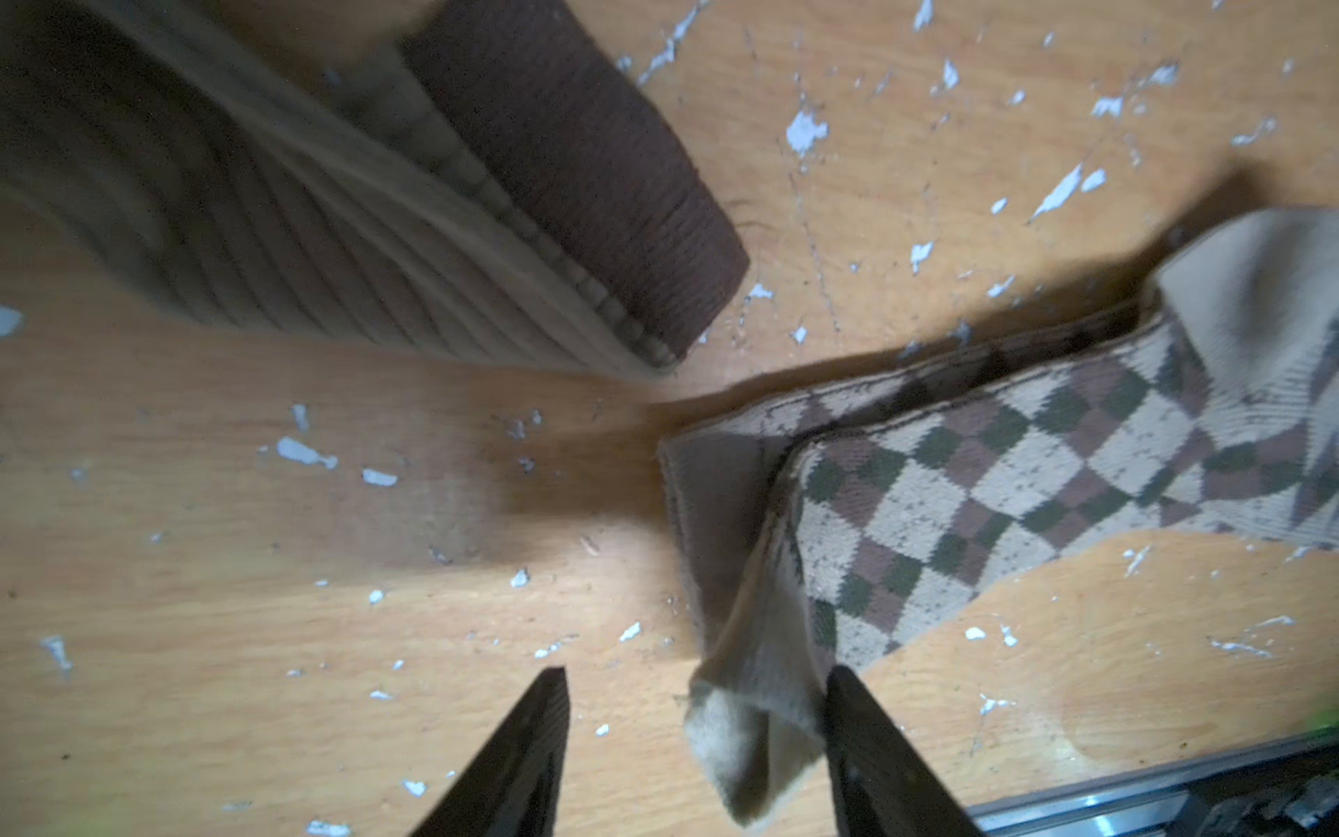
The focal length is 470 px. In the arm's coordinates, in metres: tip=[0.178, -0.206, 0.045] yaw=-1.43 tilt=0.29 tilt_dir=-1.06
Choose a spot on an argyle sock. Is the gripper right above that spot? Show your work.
Argyle sock: pixel (1178, 428)
Spot straight below the gripper: (642, 565)
Error right in the image ≈ 0.168 m
Error up in the image ≈ 0.025 m
Image right, in the arm's axes = (cos(yaw), sin(yaw)) = (cos(-1.43), sin(-1.43)) = (0.140, -0.990)
Image up, in the arm's axes = (-sin(yaw), cos(yaw)) = (0.990, 0.140)
Move = error right × image right + error up × image up = 0.168 × (0.140, -0.990) + 0.025 × (0.990, 0.140) = (0.048, -0.163) m
Goal = tip + move = (0.178, -0.206) + (0.048, -0.163) = (0.226, -0.369) m
Distance to move = √(0.048² + (-0.163)²) = 0.170 m
Lined up (within 0.02 m)? 0.170 ≥ 0.02, so no
